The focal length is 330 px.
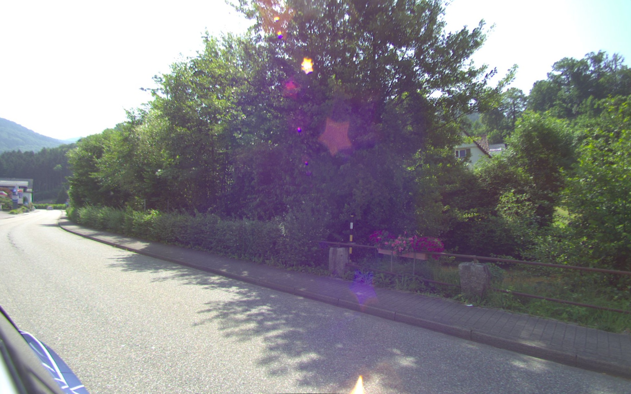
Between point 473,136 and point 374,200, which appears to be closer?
point 374,200

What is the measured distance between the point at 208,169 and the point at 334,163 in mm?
7724

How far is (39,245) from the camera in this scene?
1286 centimetres

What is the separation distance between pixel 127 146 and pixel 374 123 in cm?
2298

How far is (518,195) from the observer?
17263 millimetres

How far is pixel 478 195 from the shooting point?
18.3m

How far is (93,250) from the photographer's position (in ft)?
37.9

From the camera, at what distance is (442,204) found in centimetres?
1200

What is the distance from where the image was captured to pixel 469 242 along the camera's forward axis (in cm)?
1780

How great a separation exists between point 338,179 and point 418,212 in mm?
2408

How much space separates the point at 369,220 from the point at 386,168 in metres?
1.55

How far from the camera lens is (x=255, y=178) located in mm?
11942

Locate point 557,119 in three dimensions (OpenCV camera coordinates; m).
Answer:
(13.60, -4.11, 18.08)

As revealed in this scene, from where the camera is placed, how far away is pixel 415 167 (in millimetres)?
10341

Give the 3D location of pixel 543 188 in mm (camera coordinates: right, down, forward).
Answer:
(12297, -357, 17311)

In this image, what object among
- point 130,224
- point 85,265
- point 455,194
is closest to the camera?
point 85,265

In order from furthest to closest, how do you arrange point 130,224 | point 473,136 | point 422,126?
point 130,224
point 473,136
point 422,126

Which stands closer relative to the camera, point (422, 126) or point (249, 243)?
point (249, 243)

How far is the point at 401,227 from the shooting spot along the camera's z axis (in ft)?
30.0

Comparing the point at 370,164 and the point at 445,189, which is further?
the point at 445,189

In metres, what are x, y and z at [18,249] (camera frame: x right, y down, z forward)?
(-10.14, 1.82, 11.37)

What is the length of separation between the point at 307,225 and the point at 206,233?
3.91 meters

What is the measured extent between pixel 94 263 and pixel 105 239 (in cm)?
680
